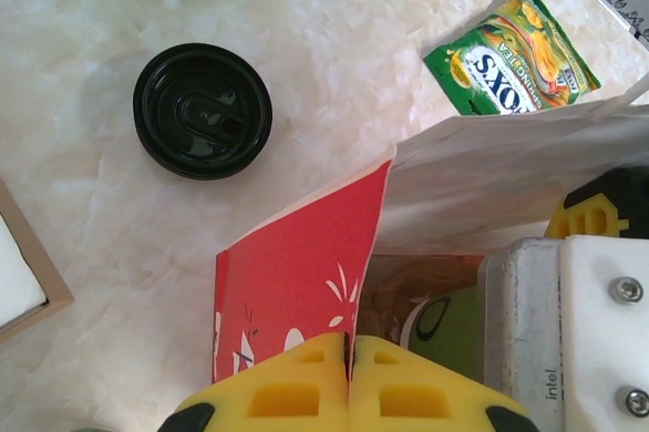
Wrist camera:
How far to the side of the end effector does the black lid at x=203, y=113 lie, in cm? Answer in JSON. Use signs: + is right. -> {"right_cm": -10.3}
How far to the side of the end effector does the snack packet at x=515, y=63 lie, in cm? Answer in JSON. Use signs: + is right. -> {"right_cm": 15.5}
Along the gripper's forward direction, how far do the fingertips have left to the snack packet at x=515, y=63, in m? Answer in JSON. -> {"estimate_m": 0.354}
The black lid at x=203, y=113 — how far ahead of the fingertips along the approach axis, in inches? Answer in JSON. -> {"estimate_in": 9.1}
